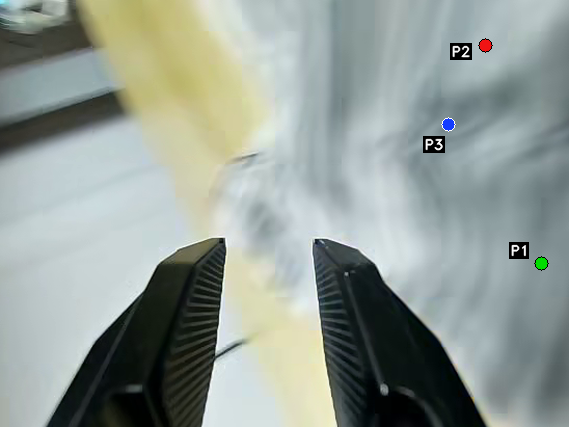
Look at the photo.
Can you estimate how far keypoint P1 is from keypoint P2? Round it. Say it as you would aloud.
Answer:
six centimetres
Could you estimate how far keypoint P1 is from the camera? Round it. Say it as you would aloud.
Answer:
eight centimetres
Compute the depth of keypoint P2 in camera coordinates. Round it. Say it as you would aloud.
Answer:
eight centimetres
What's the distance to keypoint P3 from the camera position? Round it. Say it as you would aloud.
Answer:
ten centimetres
